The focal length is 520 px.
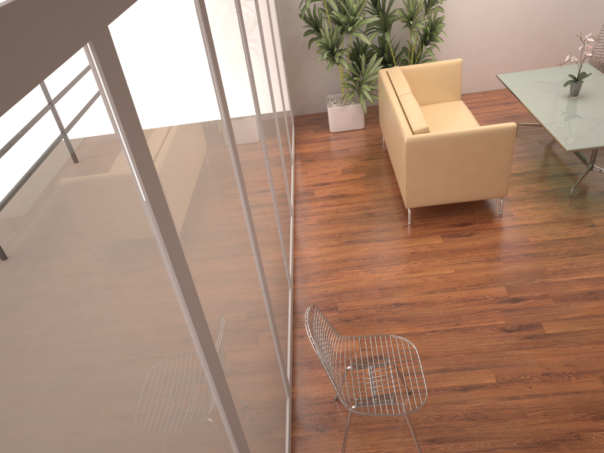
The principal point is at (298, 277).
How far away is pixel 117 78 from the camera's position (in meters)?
0.99

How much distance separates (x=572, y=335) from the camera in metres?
3.33

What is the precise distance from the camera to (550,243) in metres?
4.09

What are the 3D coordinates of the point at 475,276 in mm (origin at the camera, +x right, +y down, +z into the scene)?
(1330, -1, 3901)

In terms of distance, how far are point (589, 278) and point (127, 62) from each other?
11.9 feet

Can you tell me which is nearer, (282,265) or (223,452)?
(223,452)

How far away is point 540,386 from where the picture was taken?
3066 mm

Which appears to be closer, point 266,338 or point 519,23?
point 266,338

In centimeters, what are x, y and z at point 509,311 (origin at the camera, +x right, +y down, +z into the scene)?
(145, 23, 358)

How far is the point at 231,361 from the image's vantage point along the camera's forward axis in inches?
67.9

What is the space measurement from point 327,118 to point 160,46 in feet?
18.4

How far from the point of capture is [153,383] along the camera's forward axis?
1028mm

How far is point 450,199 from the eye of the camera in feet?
14.4

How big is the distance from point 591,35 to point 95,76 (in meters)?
7.08

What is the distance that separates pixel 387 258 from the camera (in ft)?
13.9

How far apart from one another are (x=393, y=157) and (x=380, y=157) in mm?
714

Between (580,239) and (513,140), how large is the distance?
94 centimetres

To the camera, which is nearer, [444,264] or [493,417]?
[493,417]

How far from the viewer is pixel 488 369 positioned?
3.21m

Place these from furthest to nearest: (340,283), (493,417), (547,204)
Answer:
(547,204) → (340,283) → (493,417)

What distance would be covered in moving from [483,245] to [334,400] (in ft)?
6.24

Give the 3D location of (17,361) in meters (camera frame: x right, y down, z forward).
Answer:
(-0.33, 0.10, 0.62)

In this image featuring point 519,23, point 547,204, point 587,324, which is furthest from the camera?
point 519,23
